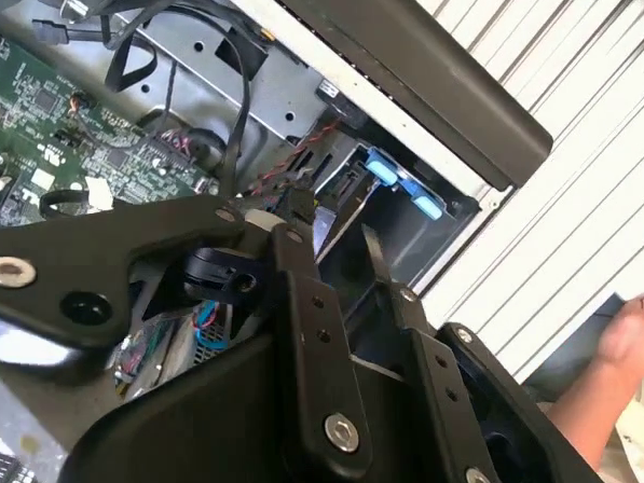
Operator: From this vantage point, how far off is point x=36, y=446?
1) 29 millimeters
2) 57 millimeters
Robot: 2)
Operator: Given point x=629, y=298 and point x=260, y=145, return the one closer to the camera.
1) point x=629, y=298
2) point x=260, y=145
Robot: 2)
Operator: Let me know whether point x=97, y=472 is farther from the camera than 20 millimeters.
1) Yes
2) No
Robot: 1)
